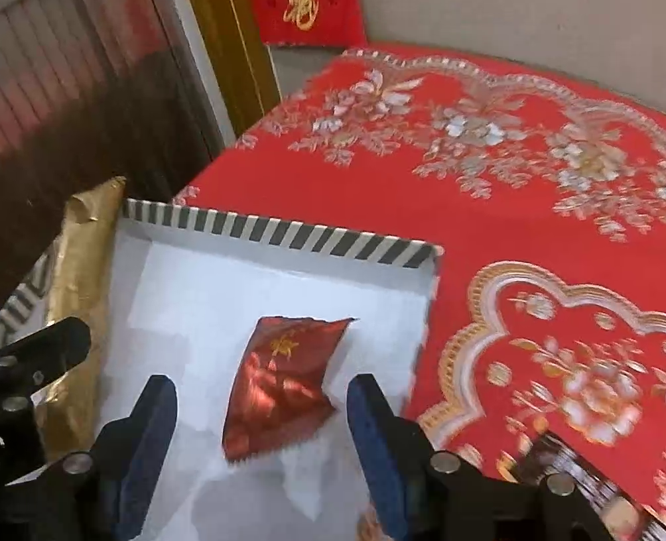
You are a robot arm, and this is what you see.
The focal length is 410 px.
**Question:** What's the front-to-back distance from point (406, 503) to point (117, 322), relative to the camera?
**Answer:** 14.4 cm.

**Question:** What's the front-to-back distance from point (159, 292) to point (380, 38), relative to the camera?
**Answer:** 23.8 cm.

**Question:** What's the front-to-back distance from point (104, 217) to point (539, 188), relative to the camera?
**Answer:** 4.8 cm.

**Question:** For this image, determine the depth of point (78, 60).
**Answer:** 35.2 cm.

